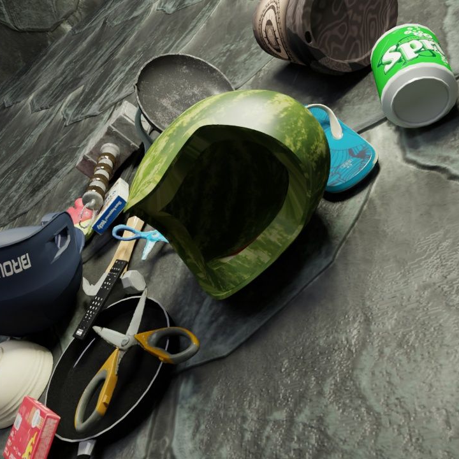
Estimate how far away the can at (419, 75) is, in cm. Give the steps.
Edges: (401, 24), (428, 125)
Real size across the line of sight ≈ 13.6 cm
Size in the image = √((428 - 401)² + (125 - 24)²) = 105 px
Focal length ≈ 580 px
Depth = focal length · real size / size in the image = 580 · 13.6 / 105 = 75.1 cm
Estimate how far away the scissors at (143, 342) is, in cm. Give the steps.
Edges: (74, 427), (198, 340)
Real size across the line of sight ≈ 19.8 cm
Size in the image = √((198 - 74)² + (427 - 340)²) = 151 px
Depth = focal length · real size / size in the image = 580 · 19.8 / 151 = 76.1 cm
